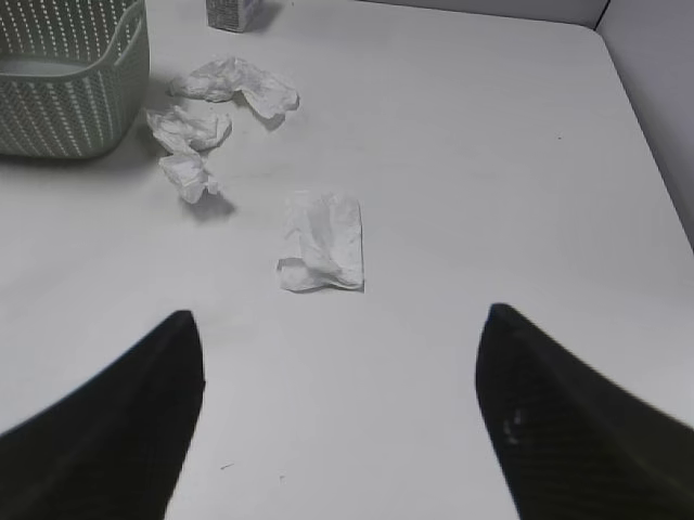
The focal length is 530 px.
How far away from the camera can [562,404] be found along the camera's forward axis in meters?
0.083

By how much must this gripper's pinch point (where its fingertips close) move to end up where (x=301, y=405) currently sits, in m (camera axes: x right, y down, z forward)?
(-0.027, 0.072, 0.191)

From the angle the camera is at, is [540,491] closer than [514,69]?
Yes

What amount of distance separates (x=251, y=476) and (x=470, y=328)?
16.3cm

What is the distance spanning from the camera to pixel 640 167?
0.468 metres

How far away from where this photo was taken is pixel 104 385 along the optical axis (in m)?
0.086

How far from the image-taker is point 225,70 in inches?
18.92

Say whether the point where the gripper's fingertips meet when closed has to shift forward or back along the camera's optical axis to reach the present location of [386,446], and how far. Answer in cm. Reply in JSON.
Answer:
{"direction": "forward", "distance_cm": 18.0}

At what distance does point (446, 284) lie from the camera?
0.374m

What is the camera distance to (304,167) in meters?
0.440

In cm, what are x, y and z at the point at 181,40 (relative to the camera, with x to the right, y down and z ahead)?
(-17.0, -20.3, 54.5)

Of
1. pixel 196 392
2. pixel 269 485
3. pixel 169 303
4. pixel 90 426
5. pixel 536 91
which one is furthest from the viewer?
pixel 536 91

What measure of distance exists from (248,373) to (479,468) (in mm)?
143

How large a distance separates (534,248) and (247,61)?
331mm

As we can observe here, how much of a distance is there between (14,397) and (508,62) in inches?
20.38

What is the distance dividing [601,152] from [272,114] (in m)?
0.294

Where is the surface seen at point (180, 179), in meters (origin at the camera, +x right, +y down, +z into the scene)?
(-0.117, -0.043, 0.371)

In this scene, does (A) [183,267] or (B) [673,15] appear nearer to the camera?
(A) [183,267]

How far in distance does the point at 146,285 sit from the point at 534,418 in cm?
31.2

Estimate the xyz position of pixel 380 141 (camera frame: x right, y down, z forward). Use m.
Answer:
(0.027, -0.087, 0.467)

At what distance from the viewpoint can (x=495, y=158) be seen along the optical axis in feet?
1.519

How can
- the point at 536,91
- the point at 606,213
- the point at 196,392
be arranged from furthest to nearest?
1. the point at 536,91
2. the point at 606,213
3. the point at 196,392

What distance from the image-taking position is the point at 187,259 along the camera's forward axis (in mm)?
373

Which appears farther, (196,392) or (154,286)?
(154,286)

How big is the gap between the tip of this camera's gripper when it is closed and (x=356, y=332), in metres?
0.227

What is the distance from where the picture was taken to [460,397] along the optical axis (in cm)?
32.2

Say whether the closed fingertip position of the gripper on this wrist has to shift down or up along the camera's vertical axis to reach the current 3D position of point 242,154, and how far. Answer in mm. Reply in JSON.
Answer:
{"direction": "up", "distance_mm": 97}
